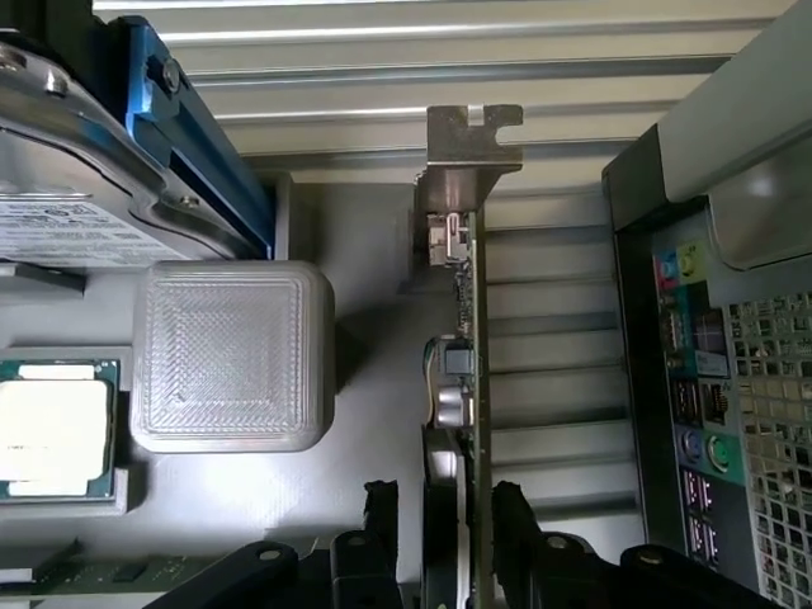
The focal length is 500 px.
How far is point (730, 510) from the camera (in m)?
0.171
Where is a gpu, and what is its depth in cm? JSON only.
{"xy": [473, 368], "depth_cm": 13.1}
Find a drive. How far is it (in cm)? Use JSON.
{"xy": [65, 204], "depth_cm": 11.6}
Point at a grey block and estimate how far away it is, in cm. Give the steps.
Location: (232, 355)
Edge pixels: (232, 261), (232, 452)
Span in pixels = 452 - 261 = 191 px
Actual span ≈ 2.7 cm
Depth = focal length · actual span / span in pixels = 500 · 2.7 / 191 = 7.1 cm
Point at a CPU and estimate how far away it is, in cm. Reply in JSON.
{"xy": [52, 433], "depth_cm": 18.9}
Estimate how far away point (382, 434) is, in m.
0.210
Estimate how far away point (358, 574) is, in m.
0.084
